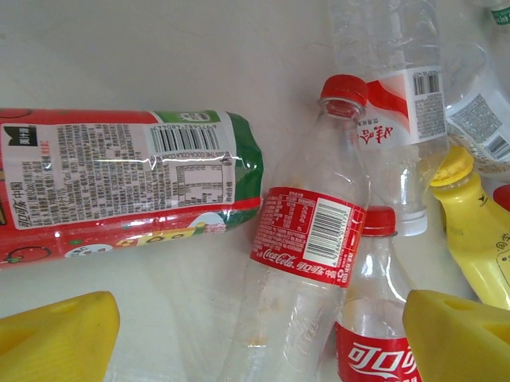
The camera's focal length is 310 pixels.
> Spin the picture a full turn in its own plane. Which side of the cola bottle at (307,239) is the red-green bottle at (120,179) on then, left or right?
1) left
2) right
1) left
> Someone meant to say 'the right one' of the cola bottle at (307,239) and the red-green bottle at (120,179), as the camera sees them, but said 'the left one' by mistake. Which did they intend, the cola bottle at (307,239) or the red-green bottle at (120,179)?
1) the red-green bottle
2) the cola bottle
2) the cola bottle
